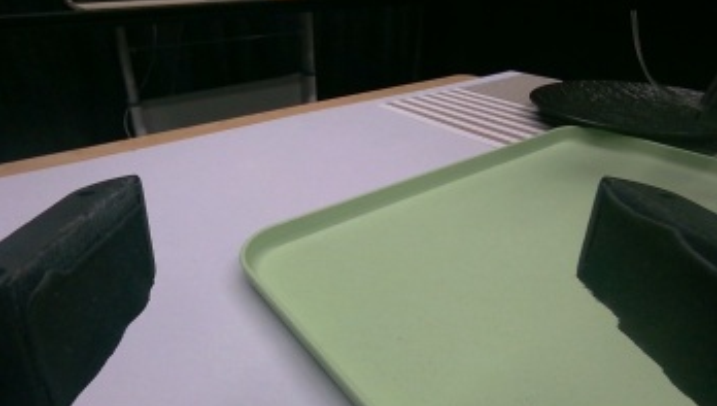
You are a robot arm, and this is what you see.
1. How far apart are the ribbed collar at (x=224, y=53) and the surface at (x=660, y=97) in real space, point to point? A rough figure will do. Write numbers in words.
Not in this picture.
2. How far off is the plate at (x=639, y=108) from whoever took this picture? A rough figure will do. Write numbers in words.
Fifty-two centimetres.
